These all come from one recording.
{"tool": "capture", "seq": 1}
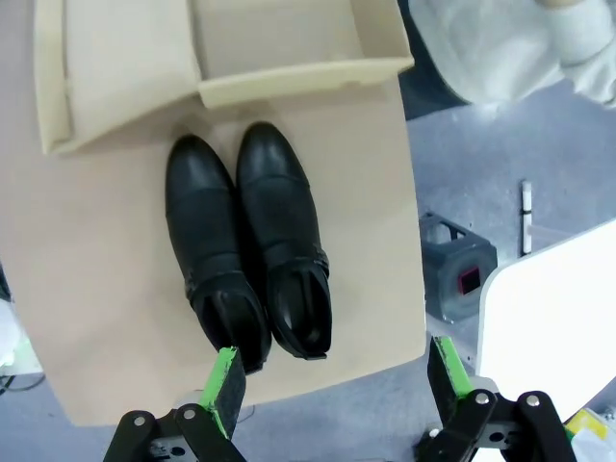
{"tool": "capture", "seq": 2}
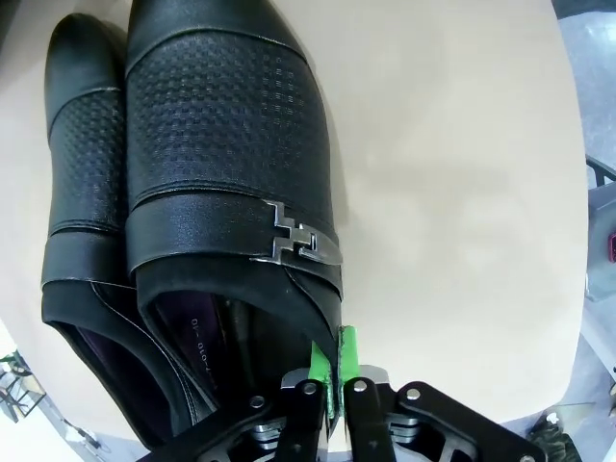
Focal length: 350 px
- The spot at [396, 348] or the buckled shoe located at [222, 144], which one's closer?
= buckled shoe located at [222, 144]
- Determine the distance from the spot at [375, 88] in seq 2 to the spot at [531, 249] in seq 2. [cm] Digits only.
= 13.4
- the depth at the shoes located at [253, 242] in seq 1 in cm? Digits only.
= 35.7
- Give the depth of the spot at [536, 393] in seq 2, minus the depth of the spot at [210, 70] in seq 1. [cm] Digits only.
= -15.4
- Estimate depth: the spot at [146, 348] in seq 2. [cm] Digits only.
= 13.3
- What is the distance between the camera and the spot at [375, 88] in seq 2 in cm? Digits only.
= 16.7
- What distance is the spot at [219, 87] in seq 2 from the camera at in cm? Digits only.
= 11.8
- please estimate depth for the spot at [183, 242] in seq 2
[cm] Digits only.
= 10.2
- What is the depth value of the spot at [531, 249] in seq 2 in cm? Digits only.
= 18.3
